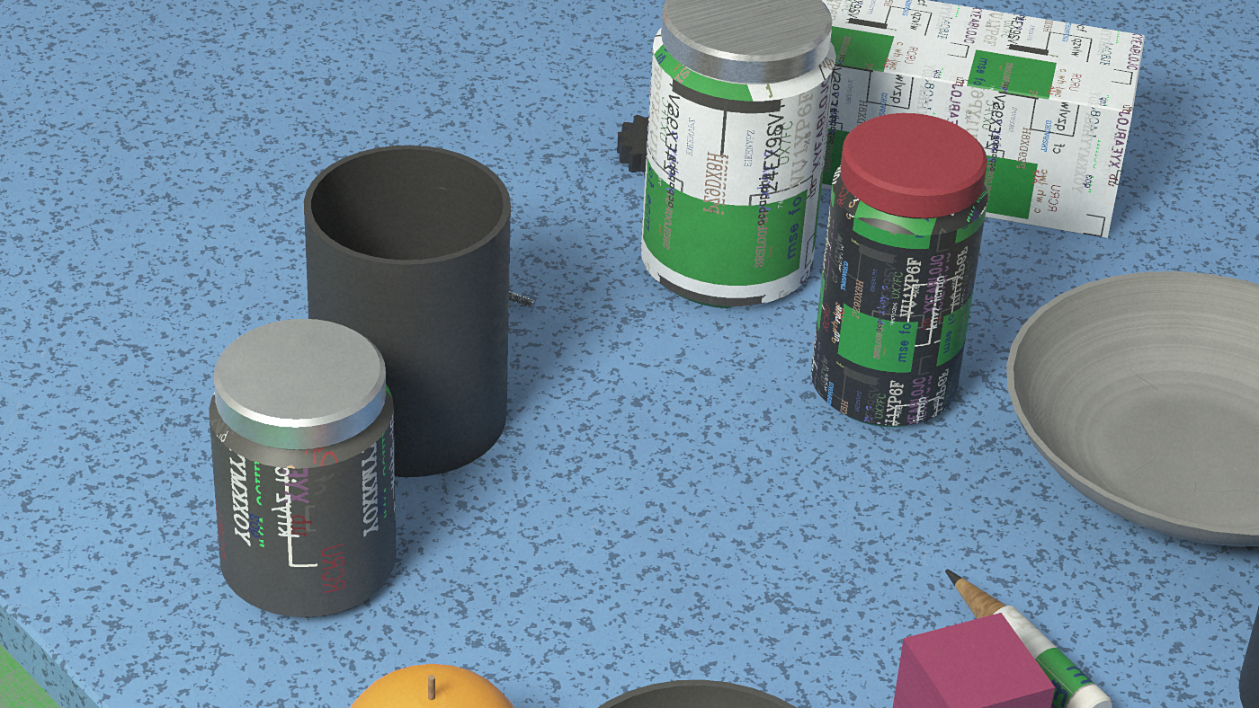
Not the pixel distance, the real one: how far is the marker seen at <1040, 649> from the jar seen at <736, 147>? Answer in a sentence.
Between the marker seen at <1040, 649> and the jar seen at <736, 147>, the distance is 26.7 cm.
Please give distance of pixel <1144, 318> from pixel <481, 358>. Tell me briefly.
The estimated distance from pixel <481, 358> to pixel <1144, 318> is 31.0 cm.
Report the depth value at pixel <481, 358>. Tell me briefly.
The distance from the camera to pixel <481, 358> is 106.9 cm.
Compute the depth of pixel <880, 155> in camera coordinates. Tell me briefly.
The depth at pixel <880, 155> is 106.7 cm.
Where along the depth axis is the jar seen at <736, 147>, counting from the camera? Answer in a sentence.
From the viewpoint of this photo, the jar seen at <736, 147> is 113.0 cm away.
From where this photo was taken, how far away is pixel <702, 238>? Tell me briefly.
The distance from the camera to pixel <702, 238> is 116.4 cm.
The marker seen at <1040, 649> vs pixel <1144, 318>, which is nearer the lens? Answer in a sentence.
Of the marker seen at <1040, 649> and pixel <1144, 318>, the shallower in depth is the marker seen at <1040, 649>.
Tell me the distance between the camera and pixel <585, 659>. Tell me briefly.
From the lens, pixel <585, 659> is about 101.2 cm away.
